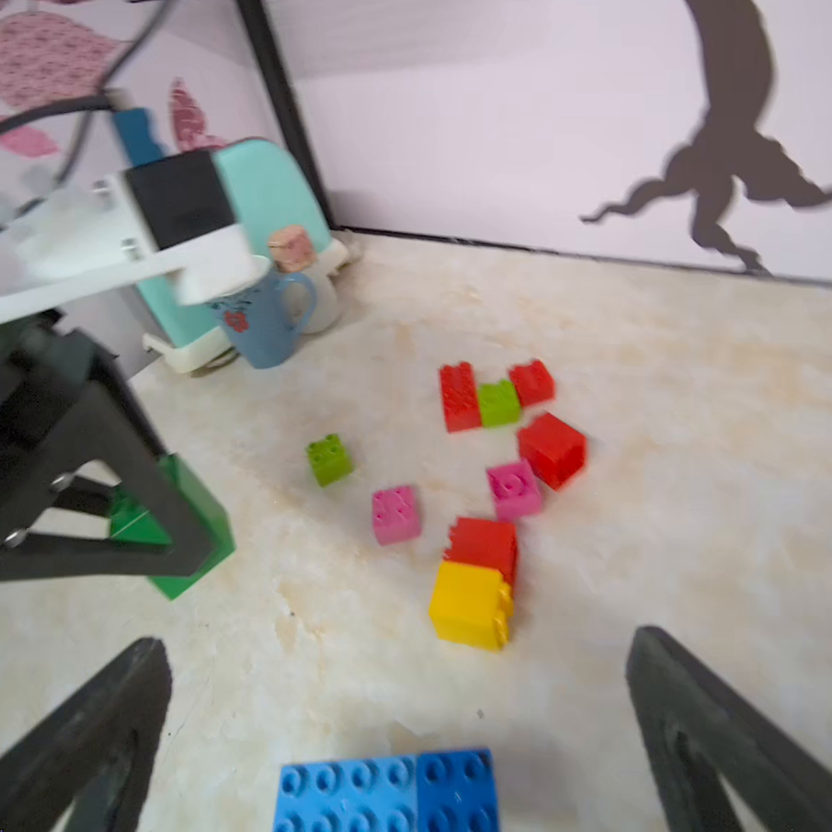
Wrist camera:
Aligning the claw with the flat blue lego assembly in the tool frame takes 0.3 in left and 5.7 in down.
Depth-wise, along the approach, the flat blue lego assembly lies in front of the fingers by 1.9 in.
